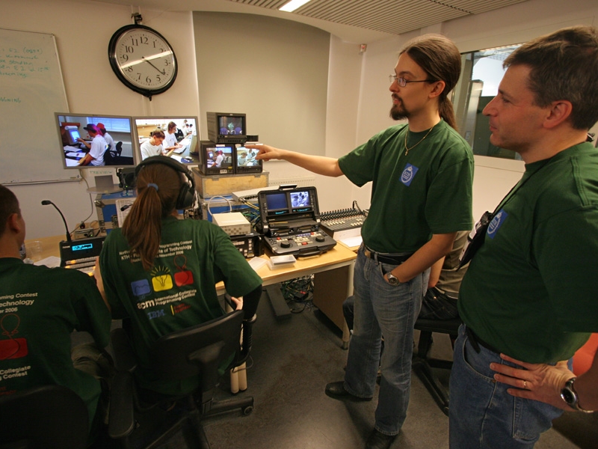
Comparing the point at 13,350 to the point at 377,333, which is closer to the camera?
the point at 13,350

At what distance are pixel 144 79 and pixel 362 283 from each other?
311 cm

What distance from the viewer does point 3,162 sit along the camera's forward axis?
2954mm

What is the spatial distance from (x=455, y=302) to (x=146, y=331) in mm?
1466

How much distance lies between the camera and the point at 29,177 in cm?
308

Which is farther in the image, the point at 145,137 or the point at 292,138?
the point at 292,138

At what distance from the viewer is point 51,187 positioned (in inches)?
126

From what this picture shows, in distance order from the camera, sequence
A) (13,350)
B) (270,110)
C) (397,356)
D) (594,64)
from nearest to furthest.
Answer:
(594,64) → (13,350) → (397,356) → (270,110)

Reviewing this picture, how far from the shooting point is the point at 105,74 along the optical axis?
3153mm

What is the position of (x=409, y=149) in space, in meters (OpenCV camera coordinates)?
(0.45, -0.31, 1.28)

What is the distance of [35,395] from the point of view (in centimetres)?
85

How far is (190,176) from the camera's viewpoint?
52.4 inches

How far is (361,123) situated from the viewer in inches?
181

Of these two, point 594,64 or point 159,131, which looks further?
point 159,131

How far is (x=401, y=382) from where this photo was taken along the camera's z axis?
4.73 ft

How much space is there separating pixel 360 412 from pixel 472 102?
9.95 feet

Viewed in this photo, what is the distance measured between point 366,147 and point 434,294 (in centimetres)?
85

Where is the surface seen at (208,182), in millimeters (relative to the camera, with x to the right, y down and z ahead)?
(-660, -304, 2336)

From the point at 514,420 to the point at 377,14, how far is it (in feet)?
11.0

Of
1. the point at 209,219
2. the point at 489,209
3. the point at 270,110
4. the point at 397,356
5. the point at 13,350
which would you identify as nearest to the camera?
the point at 13,350

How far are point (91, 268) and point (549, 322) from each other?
2008 millimetres

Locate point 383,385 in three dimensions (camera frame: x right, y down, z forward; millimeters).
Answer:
(404, 770, 1502)

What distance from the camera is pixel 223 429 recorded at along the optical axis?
171 centimetres
